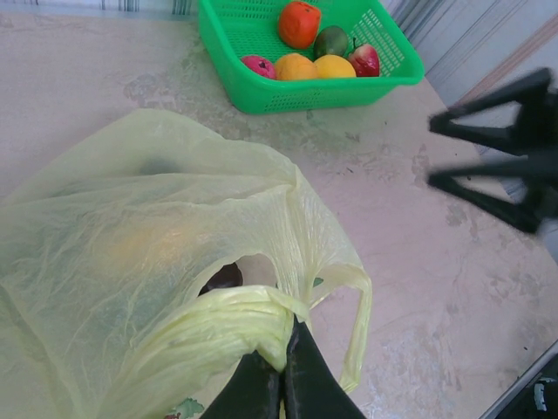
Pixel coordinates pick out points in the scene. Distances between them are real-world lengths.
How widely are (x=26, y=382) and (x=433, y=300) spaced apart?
0.480m

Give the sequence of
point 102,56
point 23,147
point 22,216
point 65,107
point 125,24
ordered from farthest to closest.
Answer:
1. point 125,24
2. point 102,56
3. point 65,107
4. point 23,147
5. point 22,216

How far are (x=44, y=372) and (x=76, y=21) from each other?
1.490ft

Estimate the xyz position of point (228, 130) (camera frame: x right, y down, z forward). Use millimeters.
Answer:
(-67, -110, 487)

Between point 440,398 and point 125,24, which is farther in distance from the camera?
point 125,24

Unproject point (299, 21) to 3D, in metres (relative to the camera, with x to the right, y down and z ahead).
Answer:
(0.041, -0.317, 0.577)

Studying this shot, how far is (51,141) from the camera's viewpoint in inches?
15.02

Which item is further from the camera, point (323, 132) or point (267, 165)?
point (323, 132)

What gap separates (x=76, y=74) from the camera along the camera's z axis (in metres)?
0.435

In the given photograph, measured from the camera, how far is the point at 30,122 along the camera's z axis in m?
0.383

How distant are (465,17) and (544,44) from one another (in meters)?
0.174

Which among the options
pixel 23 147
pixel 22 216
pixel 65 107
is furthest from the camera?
pixel 65 107

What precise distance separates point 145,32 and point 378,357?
563 mm

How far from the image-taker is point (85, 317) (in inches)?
10.38

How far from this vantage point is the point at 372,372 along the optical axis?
1.320 ft

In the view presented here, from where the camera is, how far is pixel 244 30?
1.962 ft

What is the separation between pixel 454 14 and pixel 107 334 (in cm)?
89.7

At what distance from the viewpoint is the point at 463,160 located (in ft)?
2.236

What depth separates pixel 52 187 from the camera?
337mm

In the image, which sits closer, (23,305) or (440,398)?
(23,305)

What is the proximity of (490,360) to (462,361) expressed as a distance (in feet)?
0.180

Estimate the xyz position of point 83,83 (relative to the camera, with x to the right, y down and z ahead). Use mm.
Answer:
(-247, -159, 432)

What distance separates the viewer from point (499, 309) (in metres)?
0.528
